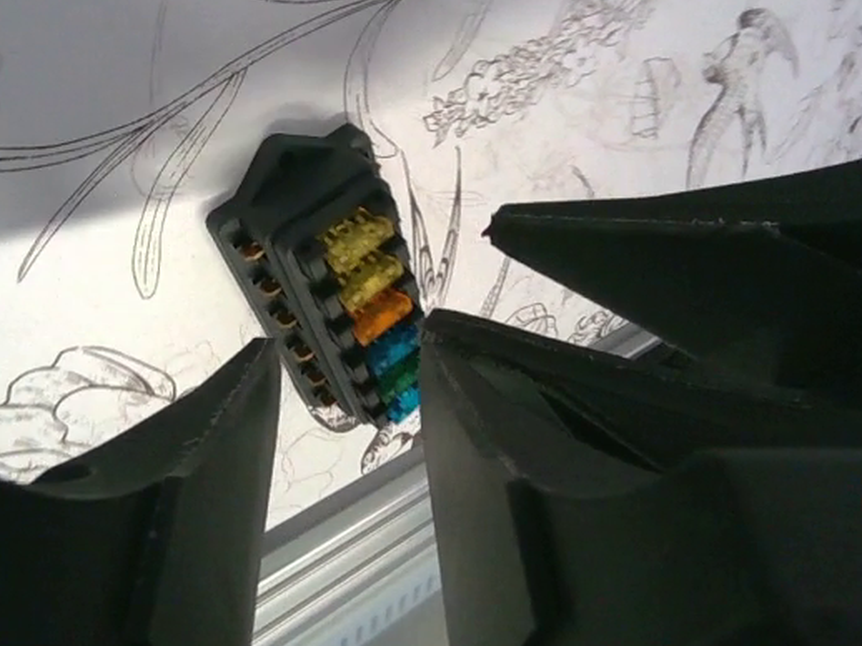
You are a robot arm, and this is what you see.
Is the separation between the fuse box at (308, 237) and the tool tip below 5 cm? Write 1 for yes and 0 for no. 1
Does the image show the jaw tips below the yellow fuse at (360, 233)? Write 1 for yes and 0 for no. 1
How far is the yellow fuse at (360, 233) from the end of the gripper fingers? approx. 3.6 cm
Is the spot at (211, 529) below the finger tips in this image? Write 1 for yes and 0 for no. 1
